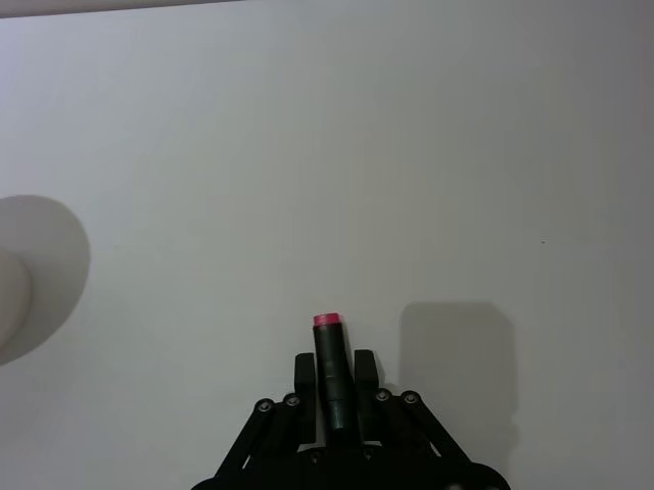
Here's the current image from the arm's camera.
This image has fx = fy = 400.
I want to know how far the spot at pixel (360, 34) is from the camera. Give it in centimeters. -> roughly 25.4cm
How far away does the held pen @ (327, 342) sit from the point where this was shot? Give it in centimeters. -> roughly 15.6cm
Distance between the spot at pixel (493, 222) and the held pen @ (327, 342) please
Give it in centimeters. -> roughly 11.7cm
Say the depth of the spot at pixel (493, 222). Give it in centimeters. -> roughly 21.4cm
